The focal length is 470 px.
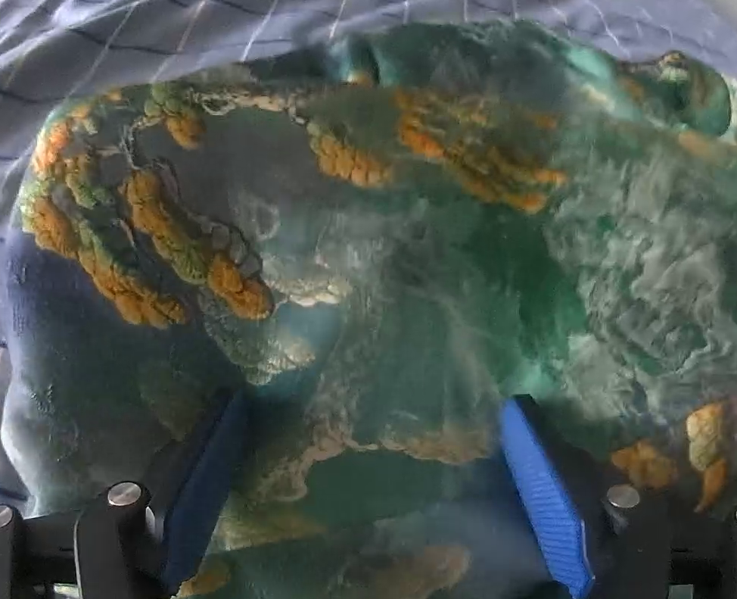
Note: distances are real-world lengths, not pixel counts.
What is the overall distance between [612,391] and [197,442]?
108 mm

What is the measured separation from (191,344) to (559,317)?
0.100 meters

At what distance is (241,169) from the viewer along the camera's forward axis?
130 millimetres

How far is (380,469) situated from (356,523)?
0.014 metres

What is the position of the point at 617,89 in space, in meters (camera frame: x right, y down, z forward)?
(0.137, -0.114, 0.212)

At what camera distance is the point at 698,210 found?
0.438 ft

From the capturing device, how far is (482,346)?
0.121 m

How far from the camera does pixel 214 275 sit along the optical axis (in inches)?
4.51

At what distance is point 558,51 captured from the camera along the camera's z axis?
225 mm

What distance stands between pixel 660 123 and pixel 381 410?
0.218m

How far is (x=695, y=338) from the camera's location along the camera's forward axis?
0.124 m

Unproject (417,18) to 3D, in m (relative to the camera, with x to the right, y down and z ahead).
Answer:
(0.034, -0.196, 0.284)

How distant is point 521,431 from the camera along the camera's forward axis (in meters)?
0.097

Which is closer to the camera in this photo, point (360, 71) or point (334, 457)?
point (334, 457)

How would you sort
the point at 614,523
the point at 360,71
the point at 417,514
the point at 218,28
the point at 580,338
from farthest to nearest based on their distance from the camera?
1. the point at 218,28
2. the point at 360,71
3. the point at 580,338
4. the point at 417,514
5. the point at 614,523

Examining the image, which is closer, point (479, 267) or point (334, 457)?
point (334, 457)

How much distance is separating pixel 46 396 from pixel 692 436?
0.572ft

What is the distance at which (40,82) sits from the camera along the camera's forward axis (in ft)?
0.650

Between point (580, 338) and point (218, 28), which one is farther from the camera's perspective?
point (218, 28)

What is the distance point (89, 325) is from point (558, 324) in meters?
0.125

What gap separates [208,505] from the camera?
0.267 feet

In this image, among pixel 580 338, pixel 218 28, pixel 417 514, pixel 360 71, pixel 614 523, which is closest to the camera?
pixel 614 523

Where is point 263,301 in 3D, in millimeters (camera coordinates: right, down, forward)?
(-26, 1, 116)
